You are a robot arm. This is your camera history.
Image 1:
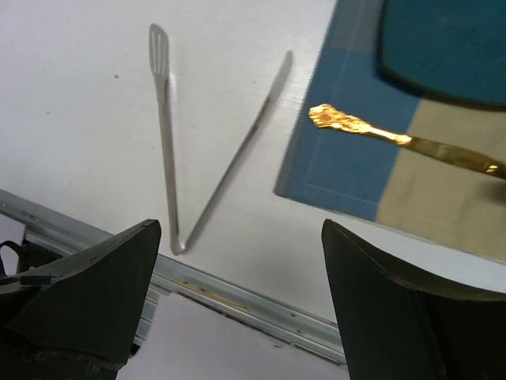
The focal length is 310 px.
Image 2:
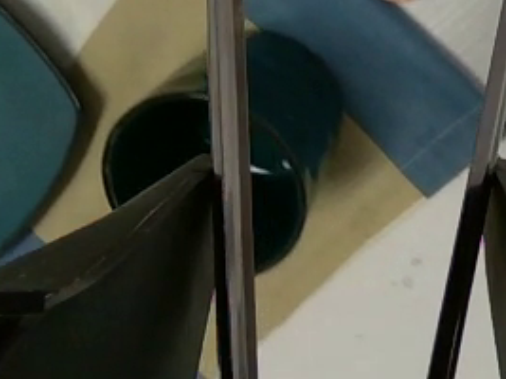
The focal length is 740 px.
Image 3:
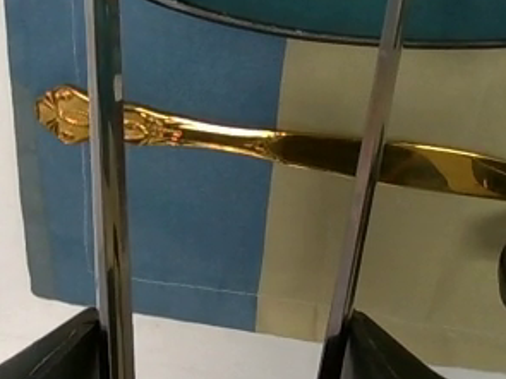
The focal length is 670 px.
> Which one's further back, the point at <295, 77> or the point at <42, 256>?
The point at <42, 256> is farther.
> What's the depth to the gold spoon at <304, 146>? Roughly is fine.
I'd estimate 279 millimetres.
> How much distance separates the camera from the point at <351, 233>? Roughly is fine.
It's 285 millimetres away.
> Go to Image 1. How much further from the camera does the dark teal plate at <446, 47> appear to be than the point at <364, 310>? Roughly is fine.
The dark teal plate at <446, 47> is farther by 205 millimetres.
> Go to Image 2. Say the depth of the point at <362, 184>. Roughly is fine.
Roughly 381 millimetres from the viewpoint.
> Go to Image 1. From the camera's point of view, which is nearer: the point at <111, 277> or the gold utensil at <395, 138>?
The point at <111, 277> sits closer.
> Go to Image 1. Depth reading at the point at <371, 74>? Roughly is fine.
Estimated at 330 millimetres.
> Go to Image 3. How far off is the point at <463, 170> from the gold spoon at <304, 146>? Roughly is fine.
64 millimetres or so.
